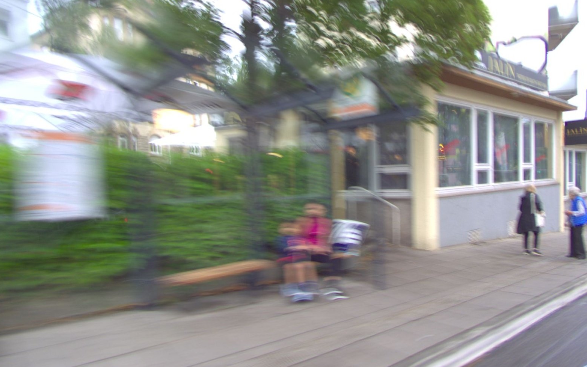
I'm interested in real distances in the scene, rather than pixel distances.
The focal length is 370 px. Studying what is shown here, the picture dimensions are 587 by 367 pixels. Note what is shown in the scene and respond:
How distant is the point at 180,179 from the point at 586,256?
889 centimetres

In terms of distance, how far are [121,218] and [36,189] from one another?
0.89 meters

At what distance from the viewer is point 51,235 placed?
3860 mm

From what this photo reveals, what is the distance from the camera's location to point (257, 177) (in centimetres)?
536

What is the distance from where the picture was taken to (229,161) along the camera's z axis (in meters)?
5.61

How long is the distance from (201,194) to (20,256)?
197 cm

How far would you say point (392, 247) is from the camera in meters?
8.64

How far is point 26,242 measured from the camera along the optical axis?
3.75 meters

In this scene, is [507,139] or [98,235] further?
[507,139]

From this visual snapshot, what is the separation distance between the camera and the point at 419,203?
8.71 metres

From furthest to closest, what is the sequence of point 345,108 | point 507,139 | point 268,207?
point 507,139, point 345,108, point 268,207

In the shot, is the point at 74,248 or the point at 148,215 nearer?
the point at 74,248

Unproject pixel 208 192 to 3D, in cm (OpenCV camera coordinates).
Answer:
(-110, 12, 483)

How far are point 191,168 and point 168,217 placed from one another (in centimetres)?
90

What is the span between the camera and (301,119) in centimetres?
1028

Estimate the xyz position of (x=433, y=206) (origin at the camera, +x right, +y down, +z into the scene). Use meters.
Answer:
(3.26, 0.52, 8.72)

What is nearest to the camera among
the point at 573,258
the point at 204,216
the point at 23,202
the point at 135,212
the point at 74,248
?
the point at 23,202

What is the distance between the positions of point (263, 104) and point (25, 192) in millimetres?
2837

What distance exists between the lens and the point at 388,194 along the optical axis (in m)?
9.20

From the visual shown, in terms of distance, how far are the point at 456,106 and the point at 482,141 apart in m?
1.86

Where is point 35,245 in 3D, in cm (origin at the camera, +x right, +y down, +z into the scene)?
(-263, 61, 375)

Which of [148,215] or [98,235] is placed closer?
[98,235]

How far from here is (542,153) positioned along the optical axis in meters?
14.8
